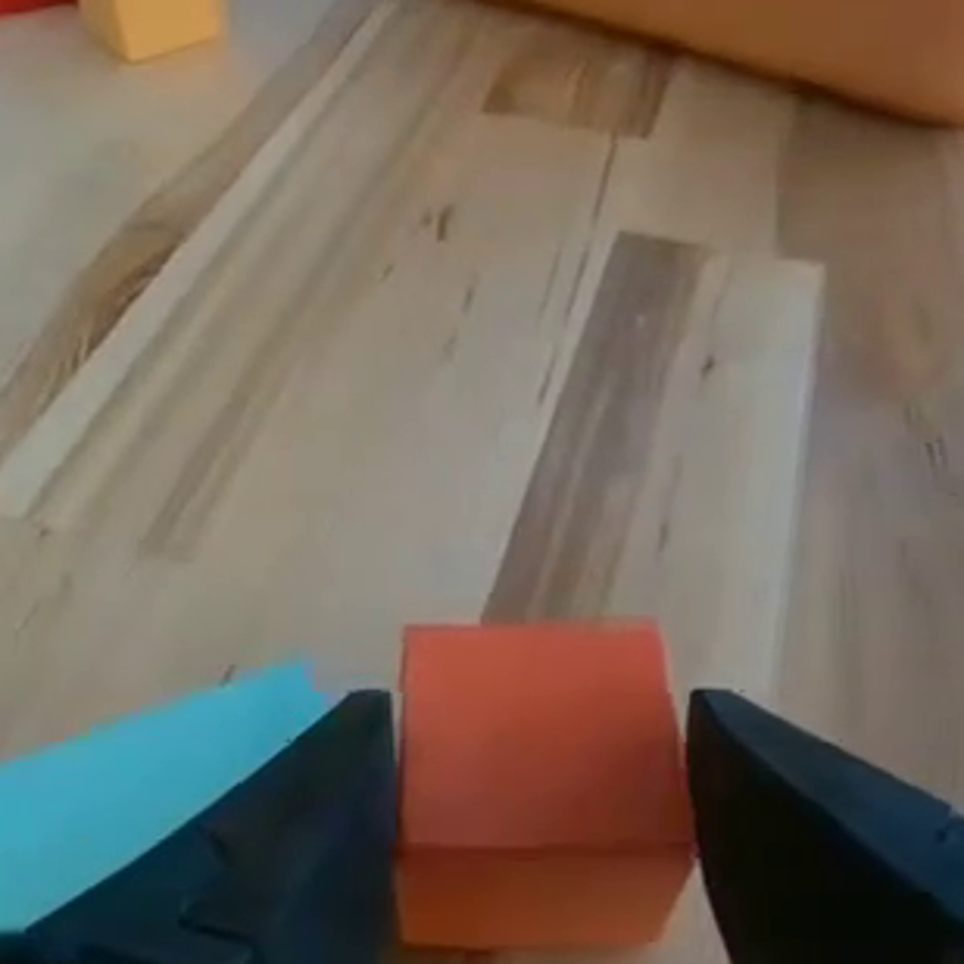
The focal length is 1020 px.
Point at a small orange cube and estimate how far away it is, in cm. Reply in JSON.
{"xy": [547, 837], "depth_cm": 10.3}
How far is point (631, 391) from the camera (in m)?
0.188
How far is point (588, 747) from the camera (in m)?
0.110
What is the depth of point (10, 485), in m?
0.171
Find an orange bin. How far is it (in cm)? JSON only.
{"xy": [949, 57], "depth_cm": 23.2}
